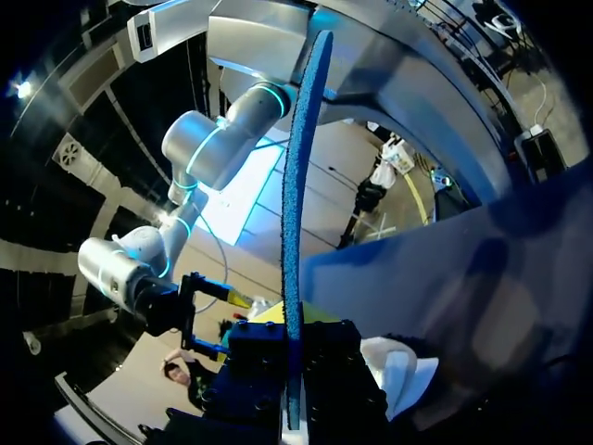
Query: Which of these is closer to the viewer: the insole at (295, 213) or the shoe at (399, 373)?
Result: The insole is in front.
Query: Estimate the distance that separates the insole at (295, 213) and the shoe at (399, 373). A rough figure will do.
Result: Somewhere around 206 mm.
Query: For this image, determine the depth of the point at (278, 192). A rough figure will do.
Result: Approximately 2215 mm.
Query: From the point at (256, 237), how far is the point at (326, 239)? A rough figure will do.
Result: Roughly 849 mm in a straight line.
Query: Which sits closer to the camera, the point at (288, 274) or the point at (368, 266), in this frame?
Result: The point at (288, 274) is nearer the lens.
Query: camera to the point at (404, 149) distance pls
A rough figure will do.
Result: The point at (404, 149) sits about 1722 mm away.
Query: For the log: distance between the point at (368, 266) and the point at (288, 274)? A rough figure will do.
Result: They're about 426 mm apart.
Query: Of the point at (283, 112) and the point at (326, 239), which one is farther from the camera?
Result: Looks like the point at (326, 239).
